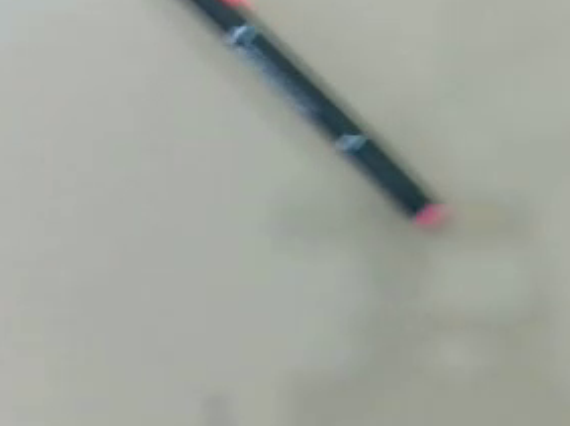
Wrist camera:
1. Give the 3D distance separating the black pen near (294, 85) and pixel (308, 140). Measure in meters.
0.019 meters.
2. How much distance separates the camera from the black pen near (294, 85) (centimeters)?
23.7 centimeters.
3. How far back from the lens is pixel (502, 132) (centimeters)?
23.3 centimeters.
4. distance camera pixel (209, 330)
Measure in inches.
9.5 inches.
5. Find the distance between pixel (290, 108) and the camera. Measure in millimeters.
245 millimeters.
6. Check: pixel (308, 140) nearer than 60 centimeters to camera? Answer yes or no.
Yes.
